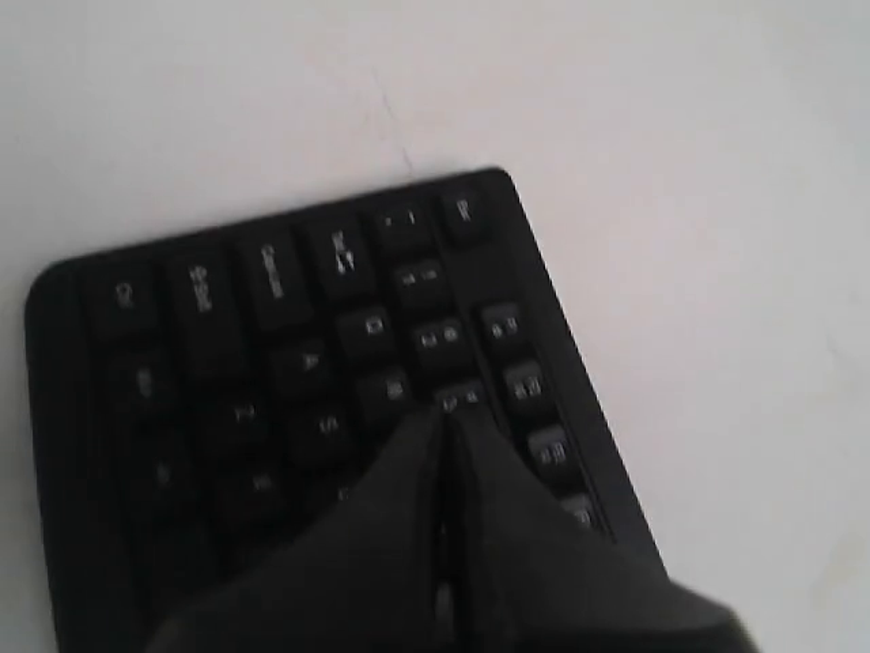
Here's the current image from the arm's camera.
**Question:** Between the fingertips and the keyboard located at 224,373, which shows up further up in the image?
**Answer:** the keyboard located at 224,373

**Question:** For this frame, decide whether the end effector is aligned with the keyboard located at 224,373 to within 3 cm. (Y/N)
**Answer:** N

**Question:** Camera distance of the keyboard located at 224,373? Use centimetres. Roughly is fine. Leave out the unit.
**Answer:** 17

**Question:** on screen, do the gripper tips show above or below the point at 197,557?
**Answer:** above

